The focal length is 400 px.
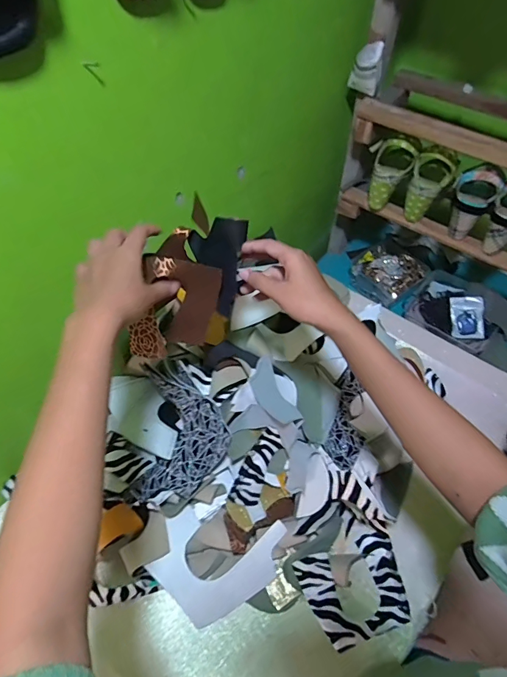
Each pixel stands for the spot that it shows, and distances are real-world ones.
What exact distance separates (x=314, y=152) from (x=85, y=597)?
2.936 ft

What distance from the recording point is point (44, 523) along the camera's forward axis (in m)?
0.239

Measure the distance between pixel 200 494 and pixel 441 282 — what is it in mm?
835

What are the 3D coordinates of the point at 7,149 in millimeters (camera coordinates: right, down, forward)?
(-234, -180, 380)

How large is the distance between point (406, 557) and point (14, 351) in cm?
62.0

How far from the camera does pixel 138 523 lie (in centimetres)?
56.9

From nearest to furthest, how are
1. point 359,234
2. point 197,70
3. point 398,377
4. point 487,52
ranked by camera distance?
point 398,377 < point 197,70 < point 487,52 < point 359,234

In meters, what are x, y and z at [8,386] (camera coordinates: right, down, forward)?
(-0.310, 0.061, 0.505)

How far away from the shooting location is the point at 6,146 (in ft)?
1.239

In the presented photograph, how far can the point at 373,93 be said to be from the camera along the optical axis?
784 millimetres

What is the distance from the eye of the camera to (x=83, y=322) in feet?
1.082

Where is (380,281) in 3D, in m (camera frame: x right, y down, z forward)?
(0.325, -0.146, 1.021)

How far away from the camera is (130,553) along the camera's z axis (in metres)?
0.554

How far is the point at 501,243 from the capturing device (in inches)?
30.29

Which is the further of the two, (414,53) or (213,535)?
(414,53)

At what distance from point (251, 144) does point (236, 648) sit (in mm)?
772

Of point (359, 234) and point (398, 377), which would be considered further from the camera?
point (359, 234)

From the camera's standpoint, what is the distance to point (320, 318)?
402 mm

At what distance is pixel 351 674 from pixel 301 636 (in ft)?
0.249

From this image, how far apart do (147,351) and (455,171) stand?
712 millimetres

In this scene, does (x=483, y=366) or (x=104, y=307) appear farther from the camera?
(x=483, y=366)

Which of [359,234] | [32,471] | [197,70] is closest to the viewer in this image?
[32,471]

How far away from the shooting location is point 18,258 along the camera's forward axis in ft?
1.473
